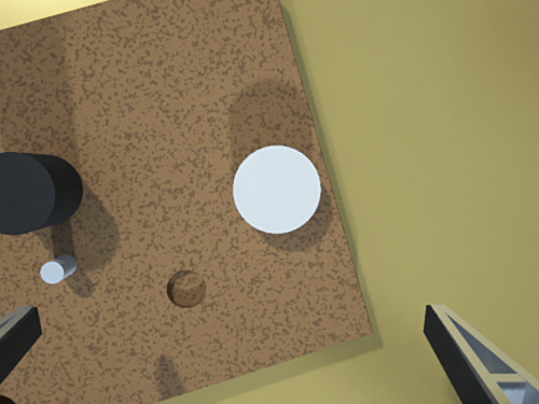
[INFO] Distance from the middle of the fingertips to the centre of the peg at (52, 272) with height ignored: 5.6 centimeters
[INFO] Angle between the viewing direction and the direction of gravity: 6°
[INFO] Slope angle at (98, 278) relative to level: 0°
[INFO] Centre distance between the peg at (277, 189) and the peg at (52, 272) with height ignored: 7.5 centimeters
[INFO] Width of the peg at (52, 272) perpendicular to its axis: 0.7 centimeters
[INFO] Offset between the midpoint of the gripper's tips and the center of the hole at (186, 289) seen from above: 1.7 centimeters
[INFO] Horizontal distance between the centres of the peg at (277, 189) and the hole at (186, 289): 4.6 centimeters
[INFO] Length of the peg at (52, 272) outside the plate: 1.2 centimeters
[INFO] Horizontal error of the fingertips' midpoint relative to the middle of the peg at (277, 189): 3.2 centimeters
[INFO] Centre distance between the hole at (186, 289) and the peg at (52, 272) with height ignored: 4.1 centimeters
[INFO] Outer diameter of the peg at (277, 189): 2.8 centimeters
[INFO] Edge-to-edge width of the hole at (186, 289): 1.4 centimeters
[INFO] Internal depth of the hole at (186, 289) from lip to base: 0.3 centimeters
